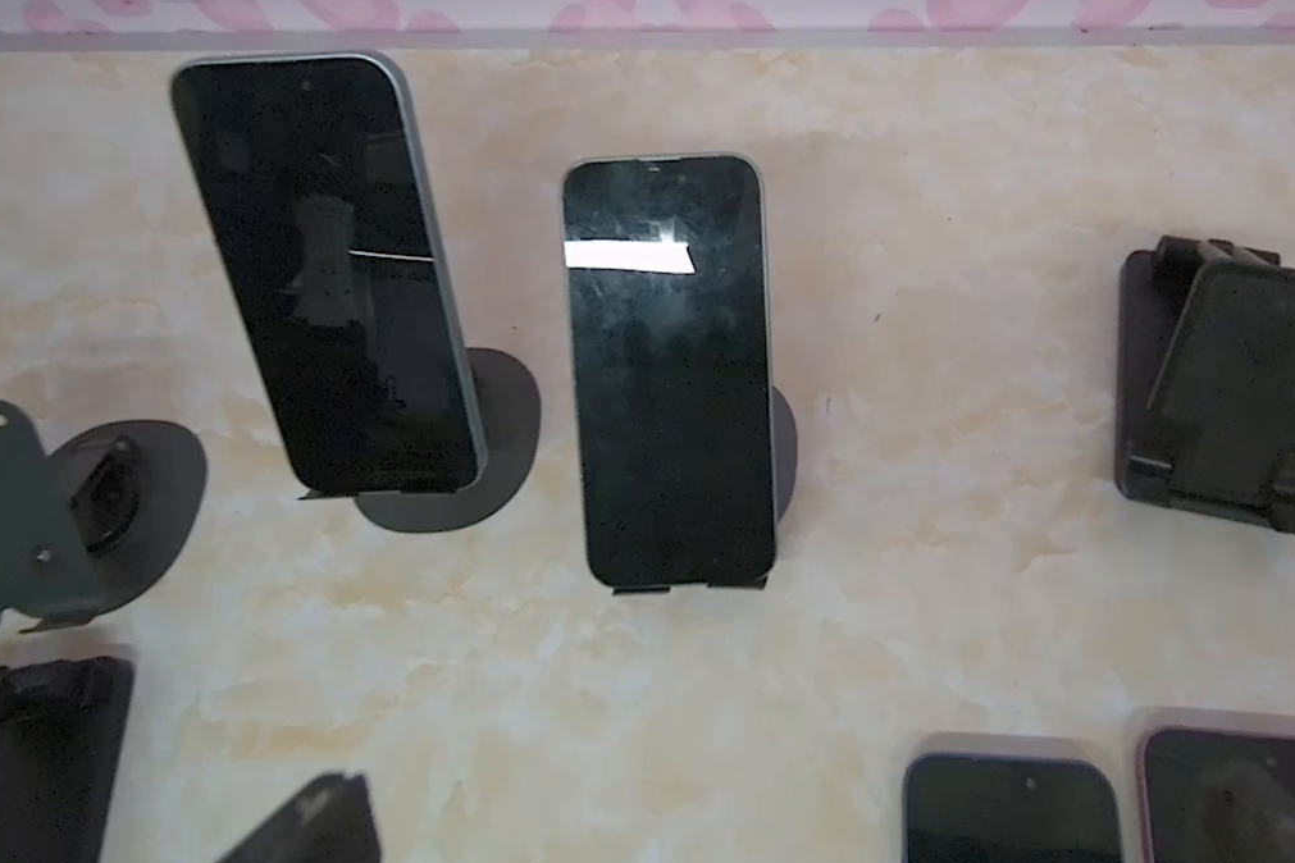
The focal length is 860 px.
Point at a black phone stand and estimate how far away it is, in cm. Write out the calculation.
Pixel: (72, 564)
Edge pixels: (28, 419), (61, 626)
Apparent span = sqrt((61 - 28)**2 + (626 - 419)**2) = 210 px
True span ~ 7.8 cm
Distance = focal length * true span / apparent span = 860 * 7.8 / 210 = 31.9 cm
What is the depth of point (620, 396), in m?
0.31
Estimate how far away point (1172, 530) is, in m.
0.34
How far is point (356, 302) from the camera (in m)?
0.29
